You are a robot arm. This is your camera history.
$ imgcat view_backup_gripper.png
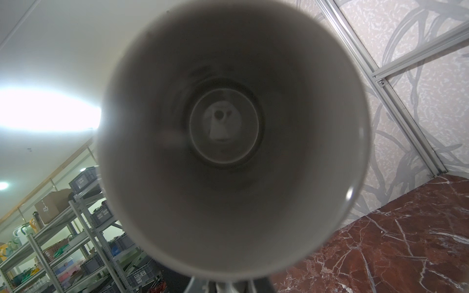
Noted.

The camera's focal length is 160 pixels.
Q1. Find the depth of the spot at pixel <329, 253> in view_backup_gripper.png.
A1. 56.2 centimetres

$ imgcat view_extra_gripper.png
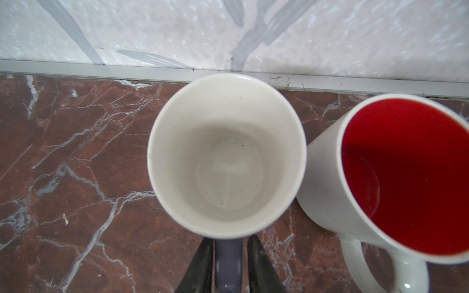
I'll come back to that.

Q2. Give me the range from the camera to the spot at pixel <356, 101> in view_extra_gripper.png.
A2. 19.0 centimetres

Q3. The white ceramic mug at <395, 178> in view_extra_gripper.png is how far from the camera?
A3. 14.0 centimetres

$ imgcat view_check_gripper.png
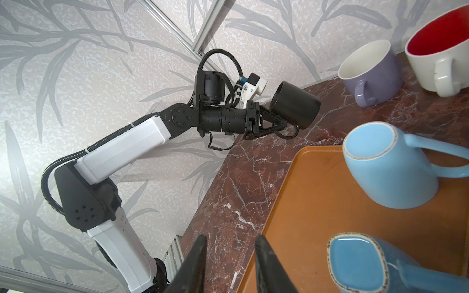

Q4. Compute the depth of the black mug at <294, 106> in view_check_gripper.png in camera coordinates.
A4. 37.6 centimetres

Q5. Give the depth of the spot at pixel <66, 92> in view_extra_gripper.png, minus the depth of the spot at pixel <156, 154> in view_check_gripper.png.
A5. -53.0 centimetres

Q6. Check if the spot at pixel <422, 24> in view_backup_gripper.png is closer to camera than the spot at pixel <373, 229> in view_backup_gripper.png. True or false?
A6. true

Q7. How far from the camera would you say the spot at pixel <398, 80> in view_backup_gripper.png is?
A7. 56.5 centimetres

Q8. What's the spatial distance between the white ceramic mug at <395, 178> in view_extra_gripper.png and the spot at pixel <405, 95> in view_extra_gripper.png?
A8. 7.6 centimetres

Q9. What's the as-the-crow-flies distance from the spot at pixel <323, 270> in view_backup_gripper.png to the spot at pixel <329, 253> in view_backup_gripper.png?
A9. 6.6 centimetres

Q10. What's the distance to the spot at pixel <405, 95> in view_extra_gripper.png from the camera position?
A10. 10.0 centimetres

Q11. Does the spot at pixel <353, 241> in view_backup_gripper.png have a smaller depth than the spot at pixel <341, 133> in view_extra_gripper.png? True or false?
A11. false

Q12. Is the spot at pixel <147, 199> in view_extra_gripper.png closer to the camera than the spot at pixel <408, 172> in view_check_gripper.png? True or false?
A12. true

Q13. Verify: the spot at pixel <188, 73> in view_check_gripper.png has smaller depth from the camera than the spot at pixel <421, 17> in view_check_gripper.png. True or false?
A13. false

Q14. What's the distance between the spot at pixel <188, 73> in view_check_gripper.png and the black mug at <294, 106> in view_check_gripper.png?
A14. 59.6 centimetres

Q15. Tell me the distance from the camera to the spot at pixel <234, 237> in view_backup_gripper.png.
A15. 6.7 centimetres

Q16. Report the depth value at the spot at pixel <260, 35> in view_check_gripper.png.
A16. 56.7 centimetres

